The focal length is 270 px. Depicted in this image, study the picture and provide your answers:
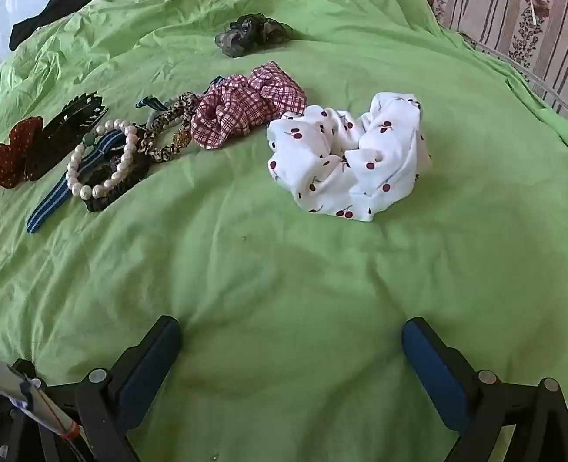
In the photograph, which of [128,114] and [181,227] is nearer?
[181,227]

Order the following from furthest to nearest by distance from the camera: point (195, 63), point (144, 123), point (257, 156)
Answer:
point (195, 63) → point (144, 123) → point (257, 156)

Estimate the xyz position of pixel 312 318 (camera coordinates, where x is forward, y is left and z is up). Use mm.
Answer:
(100, -11, -34)

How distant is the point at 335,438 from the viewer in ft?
0.23

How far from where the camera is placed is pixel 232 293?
0.355ft

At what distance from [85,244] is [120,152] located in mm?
86

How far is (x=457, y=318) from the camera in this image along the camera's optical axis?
0.09 metres

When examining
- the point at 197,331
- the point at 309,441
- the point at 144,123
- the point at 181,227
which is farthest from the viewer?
the point at 144,123

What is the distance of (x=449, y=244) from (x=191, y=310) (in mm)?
126

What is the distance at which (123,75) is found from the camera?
308mm

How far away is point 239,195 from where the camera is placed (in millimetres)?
142

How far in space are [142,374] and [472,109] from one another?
0.32 metres

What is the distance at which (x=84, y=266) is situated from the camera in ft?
0.39

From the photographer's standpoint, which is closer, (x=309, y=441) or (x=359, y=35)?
(x=309, y=441)

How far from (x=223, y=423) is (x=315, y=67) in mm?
316

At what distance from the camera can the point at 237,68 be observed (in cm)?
27.4

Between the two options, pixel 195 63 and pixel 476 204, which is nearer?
pixel 476 204

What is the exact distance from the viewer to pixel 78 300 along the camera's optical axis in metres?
0.10

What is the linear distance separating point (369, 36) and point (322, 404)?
422 millimetres

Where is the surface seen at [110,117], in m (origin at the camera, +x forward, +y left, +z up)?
(0.220, 0.183, 0.121)

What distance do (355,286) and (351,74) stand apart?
23.8 cm

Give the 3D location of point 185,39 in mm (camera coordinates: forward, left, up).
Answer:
(346, 168, 326)

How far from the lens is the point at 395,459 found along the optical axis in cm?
6.2
